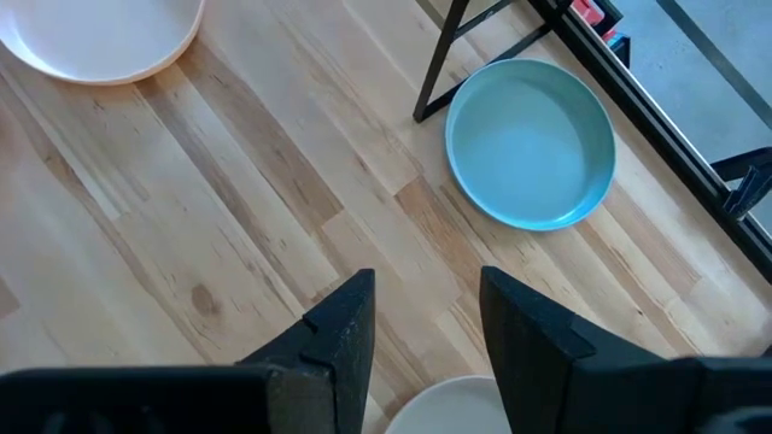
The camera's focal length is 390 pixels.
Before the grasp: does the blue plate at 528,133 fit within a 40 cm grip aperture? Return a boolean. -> True
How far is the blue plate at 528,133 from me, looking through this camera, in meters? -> Roughly 0.424 m.
